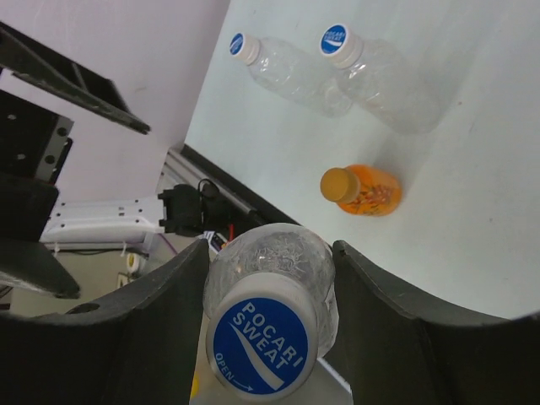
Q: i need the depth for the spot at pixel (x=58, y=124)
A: Roughly 215mm.
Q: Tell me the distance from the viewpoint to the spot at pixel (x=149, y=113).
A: Depth: 801mm.
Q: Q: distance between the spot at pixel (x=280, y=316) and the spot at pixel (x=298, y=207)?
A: Approximately 466mm.
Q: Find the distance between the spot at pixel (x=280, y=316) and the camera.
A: Looks like 98mm.
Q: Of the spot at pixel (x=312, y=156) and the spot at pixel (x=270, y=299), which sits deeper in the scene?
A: The spot at pixel (x=312, y=156) is farther.
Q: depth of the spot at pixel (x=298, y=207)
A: 562mm from the camera.
